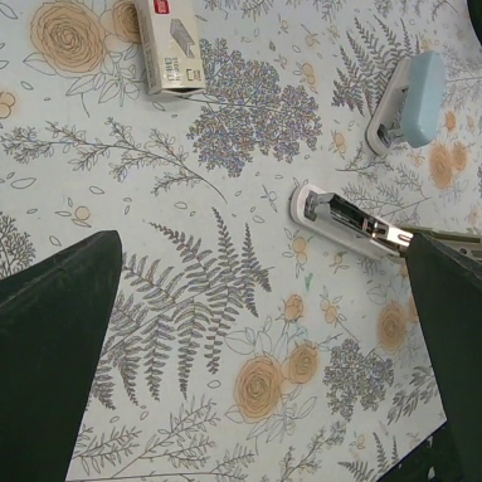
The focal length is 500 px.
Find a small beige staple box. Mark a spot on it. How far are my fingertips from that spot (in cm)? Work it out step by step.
Where the fingertips would meet: at (265, 244), depth ≈ 14.9 cm
Small beige staple box: at (171, 44), depth ≈ 27.6 cm
Forward = object depth − fingertip depth = 27.6 − 14.9 = 12.7 cm
Right of the fingertips ≈ -5.3 cm
Down from the fingertips ≈ -9.6 cm
Straight-line distance = √(forward² + right² + down²) = √(12.7² + (-5.3)² + (-9.6)²) = 16.8 cm
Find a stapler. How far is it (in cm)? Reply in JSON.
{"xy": [320, 210], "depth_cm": 35.0}
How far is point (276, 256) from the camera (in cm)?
33.7
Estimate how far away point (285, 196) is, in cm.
34.8
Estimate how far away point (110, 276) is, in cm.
13.9
